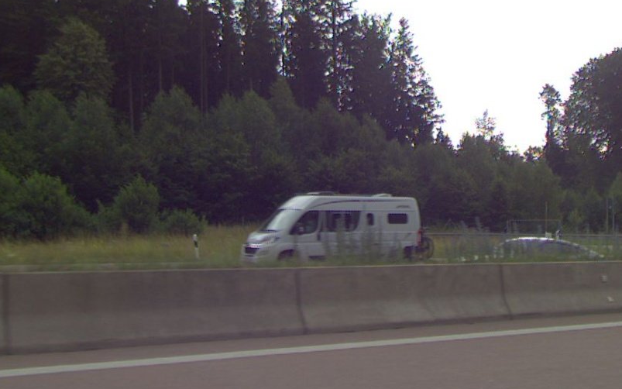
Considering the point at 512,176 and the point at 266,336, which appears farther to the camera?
the point at 512,176

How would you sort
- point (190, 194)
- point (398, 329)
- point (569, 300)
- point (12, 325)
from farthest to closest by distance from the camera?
point (190, 194)
point (569, 300)
point (398, 329)
point (12, 325)

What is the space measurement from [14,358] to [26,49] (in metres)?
78.2

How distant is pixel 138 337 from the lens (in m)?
8.68

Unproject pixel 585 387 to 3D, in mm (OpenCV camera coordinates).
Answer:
(2399, 1618, 6524)

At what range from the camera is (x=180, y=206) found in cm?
4868

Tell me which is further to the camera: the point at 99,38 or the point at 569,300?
the point at 99,38

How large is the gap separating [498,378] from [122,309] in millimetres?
4312

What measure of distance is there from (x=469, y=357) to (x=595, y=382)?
1.45 m

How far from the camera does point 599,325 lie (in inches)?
399

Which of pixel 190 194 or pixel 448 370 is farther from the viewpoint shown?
pixel 190 194

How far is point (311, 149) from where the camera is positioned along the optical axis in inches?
2667

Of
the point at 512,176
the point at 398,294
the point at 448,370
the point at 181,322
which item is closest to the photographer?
the point at 448,370

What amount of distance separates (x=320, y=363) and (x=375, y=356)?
731 millimetres

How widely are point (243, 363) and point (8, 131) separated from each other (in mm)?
51788

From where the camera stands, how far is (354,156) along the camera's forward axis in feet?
205

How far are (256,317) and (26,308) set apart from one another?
8.62 feet

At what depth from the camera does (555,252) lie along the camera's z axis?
41.3 ft

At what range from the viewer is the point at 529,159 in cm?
7844

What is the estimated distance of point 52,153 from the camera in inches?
2195

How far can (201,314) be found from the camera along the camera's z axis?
9.11m

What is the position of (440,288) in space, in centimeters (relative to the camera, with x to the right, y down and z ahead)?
(188, 131, 1097)

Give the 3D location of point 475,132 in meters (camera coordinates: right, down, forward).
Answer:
(16.52, -5.92, 76.03)
